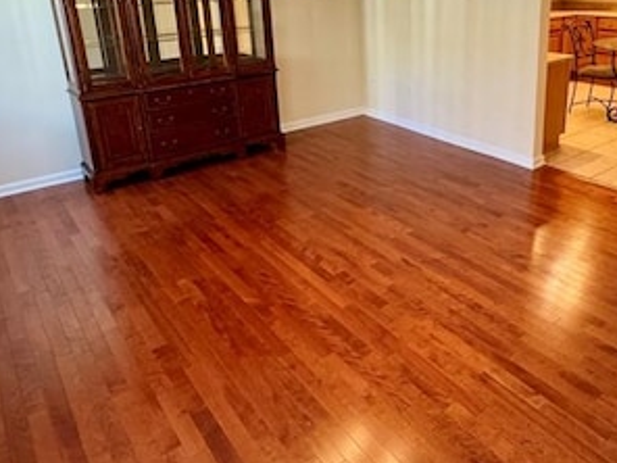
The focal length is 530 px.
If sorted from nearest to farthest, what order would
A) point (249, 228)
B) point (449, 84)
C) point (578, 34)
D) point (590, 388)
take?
1. point (590, 388)
2. point (249, 228)
3. point (449, 84)
4. point (578, 34)

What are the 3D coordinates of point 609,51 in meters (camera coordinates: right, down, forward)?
(3.30, -1.95, 5.13)

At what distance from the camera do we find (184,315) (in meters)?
2.77

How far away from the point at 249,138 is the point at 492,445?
333 centimetres

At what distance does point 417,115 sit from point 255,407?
11.8 feet

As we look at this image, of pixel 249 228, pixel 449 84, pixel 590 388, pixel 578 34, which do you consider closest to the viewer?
pixel 590 388

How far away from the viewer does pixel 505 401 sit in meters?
2.07

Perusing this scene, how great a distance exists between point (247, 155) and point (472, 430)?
3.26 m

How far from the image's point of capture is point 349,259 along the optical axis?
3.09 metres

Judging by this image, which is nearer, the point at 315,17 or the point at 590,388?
the point at 590,388

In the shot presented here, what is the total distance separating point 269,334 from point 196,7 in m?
2.70

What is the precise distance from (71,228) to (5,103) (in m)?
1.18

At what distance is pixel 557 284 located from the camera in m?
2.66

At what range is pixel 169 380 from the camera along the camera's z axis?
241cm

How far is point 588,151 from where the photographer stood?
426cm

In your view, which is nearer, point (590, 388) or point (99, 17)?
point (590, 388)

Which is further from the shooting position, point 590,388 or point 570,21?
point 570,21

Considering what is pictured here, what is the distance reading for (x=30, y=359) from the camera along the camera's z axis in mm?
2618

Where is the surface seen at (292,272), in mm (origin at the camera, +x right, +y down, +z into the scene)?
(-55, 194, 3027)

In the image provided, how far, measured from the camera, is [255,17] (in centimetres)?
435

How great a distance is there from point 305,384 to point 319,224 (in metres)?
1.37

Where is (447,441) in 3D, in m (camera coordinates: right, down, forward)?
(0.50, 0.71, 1.96)

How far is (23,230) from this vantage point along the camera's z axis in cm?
376
